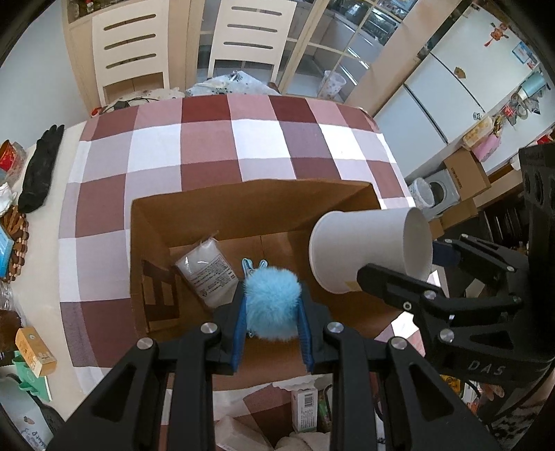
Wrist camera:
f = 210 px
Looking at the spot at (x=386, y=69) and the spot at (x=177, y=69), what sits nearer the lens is the spot at (x=177, y=69).
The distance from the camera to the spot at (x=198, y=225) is 234 millimetres.
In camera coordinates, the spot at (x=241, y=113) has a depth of 420 millimetres.
